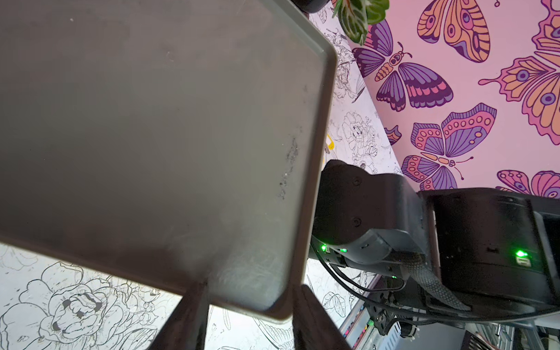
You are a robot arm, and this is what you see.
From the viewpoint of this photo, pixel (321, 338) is 73 millimetres away.
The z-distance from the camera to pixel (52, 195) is 78 millimetres.
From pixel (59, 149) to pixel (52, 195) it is 17 millimetres.
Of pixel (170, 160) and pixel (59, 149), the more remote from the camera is pixel (170, 160).
